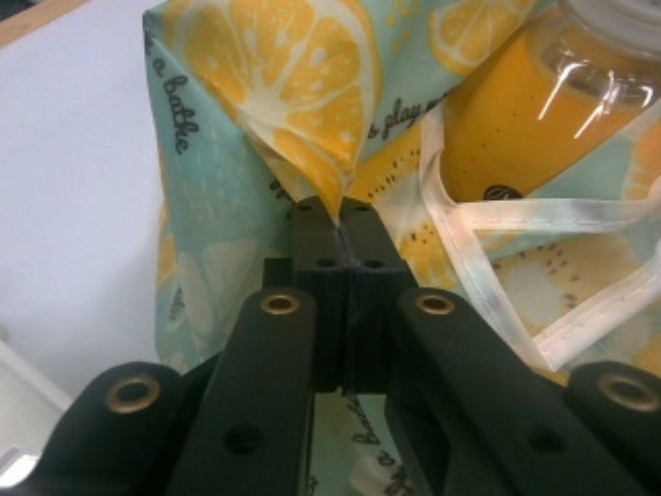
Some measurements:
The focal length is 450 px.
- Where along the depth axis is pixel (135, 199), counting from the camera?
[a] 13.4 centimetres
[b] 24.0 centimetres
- b
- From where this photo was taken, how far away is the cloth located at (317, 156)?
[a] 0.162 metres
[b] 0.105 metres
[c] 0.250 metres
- b
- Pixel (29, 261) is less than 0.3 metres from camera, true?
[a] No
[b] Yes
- b
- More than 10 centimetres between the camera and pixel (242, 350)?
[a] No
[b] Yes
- a
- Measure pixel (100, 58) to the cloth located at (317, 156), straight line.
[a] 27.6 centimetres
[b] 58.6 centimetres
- a
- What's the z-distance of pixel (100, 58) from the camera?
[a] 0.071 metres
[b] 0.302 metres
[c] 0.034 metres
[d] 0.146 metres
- b
